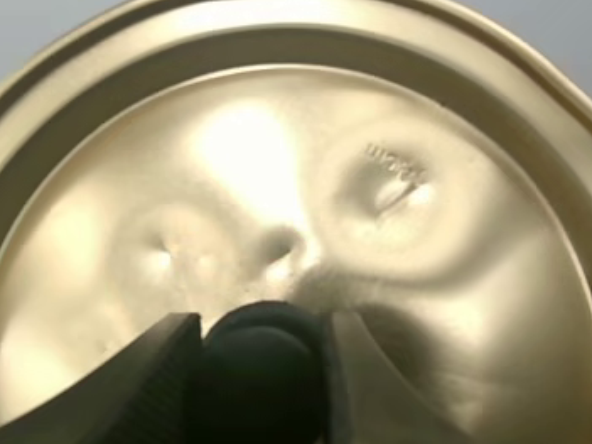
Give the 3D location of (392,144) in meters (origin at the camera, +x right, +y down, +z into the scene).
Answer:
(0.021, -0.017, 0.139)

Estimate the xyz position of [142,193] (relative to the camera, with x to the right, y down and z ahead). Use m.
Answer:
(-0.034, -0.007, 0.147)

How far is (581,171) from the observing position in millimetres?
128

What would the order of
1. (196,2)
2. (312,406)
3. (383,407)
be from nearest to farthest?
1. (383,407)
2. (312,406)
3. (196,2)

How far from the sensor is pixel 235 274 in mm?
143

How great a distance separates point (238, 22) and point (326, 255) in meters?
0.053

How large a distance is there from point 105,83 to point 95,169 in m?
0.019

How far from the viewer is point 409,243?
0.455 ft

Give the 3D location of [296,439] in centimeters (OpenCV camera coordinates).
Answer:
(0.0, 3.8, 11.7)

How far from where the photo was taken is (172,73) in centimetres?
14.5

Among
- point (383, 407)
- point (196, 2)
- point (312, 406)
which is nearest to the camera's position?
point (383, 407)

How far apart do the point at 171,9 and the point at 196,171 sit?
35 millimetres

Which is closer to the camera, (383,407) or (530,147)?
(383,407)

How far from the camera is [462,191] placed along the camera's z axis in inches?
5.41

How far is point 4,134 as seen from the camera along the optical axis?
0.469 ft

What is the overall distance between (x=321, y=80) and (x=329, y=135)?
0.042 feet

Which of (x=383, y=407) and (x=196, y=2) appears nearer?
(x=383, y=407)

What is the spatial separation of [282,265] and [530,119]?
2.36 inches

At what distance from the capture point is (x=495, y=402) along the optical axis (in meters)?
0.134

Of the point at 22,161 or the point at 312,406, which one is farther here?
the point at 22,161

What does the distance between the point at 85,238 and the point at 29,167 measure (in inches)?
0.78

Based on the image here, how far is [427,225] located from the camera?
0.138 m

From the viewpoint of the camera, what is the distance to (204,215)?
0.145 meters
